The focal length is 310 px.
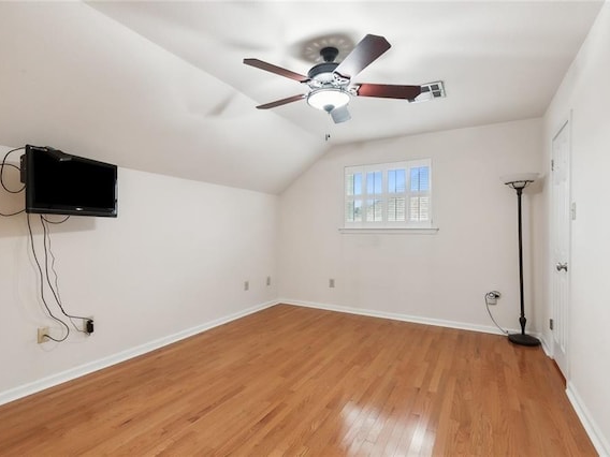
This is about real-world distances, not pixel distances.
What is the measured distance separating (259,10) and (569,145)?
2.47m

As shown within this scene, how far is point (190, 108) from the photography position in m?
2.82

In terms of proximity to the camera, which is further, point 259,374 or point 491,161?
point 491,161

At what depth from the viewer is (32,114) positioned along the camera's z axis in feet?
7.10

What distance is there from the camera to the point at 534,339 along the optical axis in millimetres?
3401

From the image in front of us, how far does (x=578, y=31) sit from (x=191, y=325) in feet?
14.1

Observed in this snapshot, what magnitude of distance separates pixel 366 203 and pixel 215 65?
2.88 meters

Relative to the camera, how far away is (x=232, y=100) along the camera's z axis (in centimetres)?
297

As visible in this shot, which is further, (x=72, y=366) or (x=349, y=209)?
(x=349, y=209)

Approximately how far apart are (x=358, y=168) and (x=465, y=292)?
2220 millimetres

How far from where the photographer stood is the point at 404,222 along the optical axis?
4.34 meters

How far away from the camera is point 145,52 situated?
2.17m

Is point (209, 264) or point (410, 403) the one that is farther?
point (209, 264)

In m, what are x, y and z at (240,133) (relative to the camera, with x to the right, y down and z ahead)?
(-0.74, -1.07, 3.50)

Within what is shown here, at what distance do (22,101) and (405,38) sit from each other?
2.60 m

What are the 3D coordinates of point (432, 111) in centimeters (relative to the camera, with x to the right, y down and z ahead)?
(138, -128, 340)

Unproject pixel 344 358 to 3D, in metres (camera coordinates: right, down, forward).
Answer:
(0.38, 1.26, 3.01)

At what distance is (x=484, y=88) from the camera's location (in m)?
2.85

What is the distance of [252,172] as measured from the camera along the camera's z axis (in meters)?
4.31

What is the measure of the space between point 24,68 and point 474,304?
4707 millimetres

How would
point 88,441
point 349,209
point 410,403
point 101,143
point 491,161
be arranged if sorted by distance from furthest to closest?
point 349,209 > point 491,161 > point 101,143 > point 410,403 > point 88,441

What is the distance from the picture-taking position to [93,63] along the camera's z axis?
206 centimetres

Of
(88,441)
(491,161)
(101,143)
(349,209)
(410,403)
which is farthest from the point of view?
(349,209)
